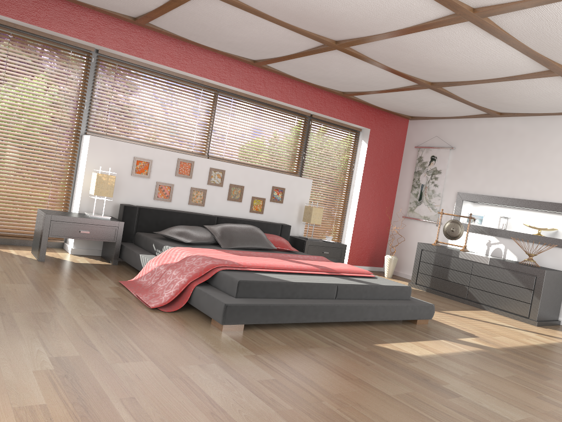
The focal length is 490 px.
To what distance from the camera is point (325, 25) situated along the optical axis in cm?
394

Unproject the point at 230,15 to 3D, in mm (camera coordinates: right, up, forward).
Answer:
(-429, 1653, 4112)

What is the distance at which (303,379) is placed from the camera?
2.54m

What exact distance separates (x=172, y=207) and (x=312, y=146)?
238 cm

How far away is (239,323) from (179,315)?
1.50ft

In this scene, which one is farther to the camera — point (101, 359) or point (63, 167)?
point (63, 167)

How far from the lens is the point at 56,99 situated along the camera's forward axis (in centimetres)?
486

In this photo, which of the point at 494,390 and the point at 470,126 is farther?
the point at 470,126

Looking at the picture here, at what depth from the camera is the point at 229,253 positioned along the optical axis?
14.3 ft

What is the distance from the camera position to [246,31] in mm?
4396

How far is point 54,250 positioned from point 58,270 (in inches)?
35.8

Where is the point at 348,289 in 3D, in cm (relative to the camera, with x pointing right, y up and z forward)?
(55, -64, 393)

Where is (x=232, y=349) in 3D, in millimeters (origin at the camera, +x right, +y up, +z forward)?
(-283, -803, 2832)

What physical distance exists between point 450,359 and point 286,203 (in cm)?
334

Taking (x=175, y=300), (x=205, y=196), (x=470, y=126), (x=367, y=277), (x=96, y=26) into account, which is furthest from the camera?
(x=470, y=126)

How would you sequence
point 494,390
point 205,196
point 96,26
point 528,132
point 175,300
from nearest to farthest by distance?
point 494,390 < point 175,300 < point 96,26 < point 205,196 < point 528,132

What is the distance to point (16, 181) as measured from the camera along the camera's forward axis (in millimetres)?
4756

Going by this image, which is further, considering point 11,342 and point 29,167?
point 29,167

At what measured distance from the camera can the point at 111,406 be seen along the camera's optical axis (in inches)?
75.6

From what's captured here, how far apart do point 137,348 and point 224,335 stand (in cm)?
63

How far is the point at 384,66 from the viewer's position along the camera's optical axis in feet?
15.9

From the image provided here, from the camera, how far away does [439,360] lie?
3.32m

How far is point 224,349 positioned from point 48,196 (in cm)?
309
